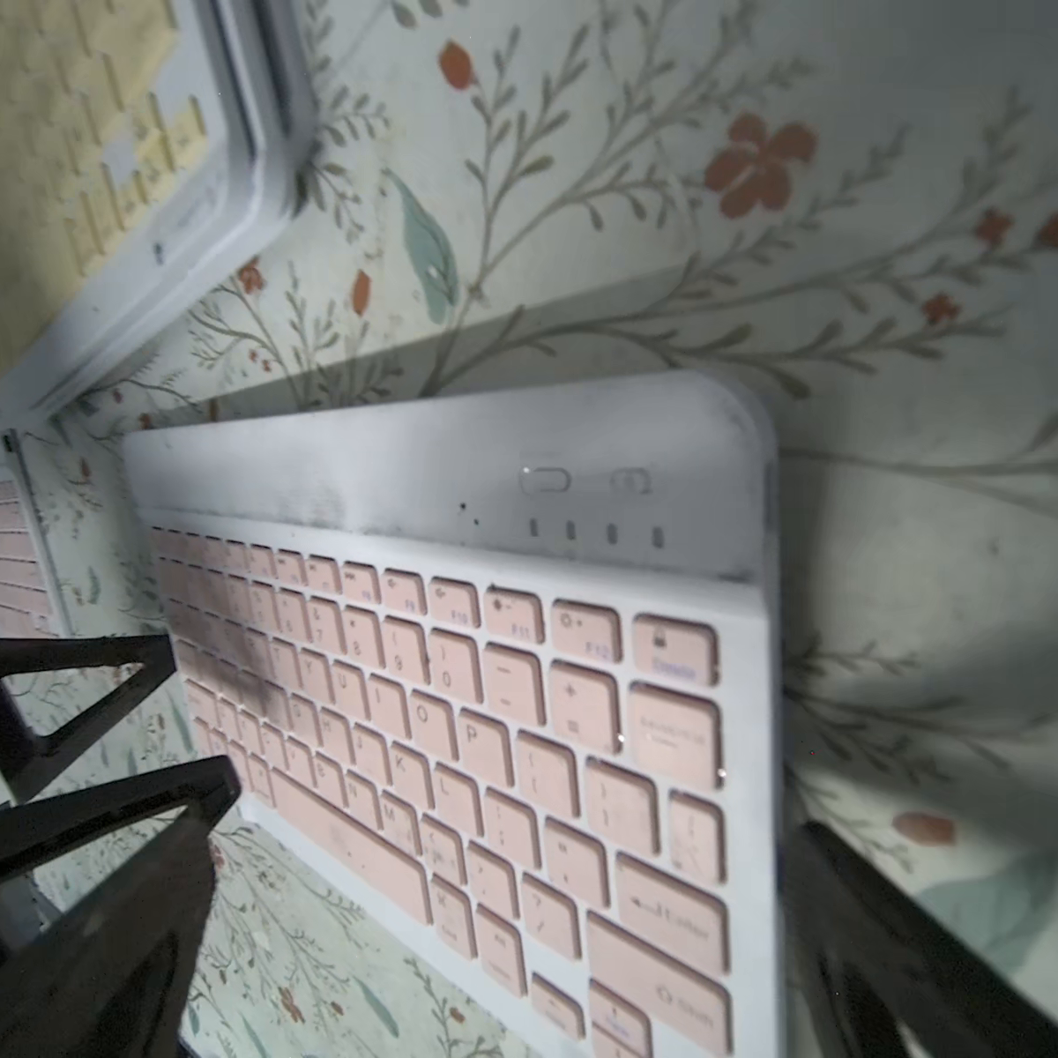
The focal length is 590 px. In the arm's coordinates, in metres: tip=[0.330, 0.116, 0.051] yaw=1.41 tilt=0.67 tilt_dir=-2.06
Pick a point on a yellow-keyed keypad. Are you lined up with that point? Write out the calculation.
Yellow-keyed keypad: pixel (41, 82)
Where the gripper would land if it went straight down: (590, 763)
Offset right in the image: about -0.176 m
Offset up in the image: about 0.142 m
Image right, in the arm's axes = (cos(yaw), sin(yaw)) = (cos(1.41), sin(1.41)) = (0.160, 0.987)
Image up, in the arm's axes = (-sin(yaw), cos(yaw)) = (-0.987, 0.160)
Move = offset right * image right + offset up * image up = -0.176 * (0.160, 0.987) + 0.142 * (-0.987, 0.160) = (-0.168, -0.151) m
New position = tip + move = (0.330, 0.116) + (-0.168, -0.151) = (0.162, -0.035) m
Distance to move = sqrt((-0.168)^2 + (-0.151)^2) = 0.226 m
Lined up (within 0.02 m)? 0.226 >= 0.02, so no
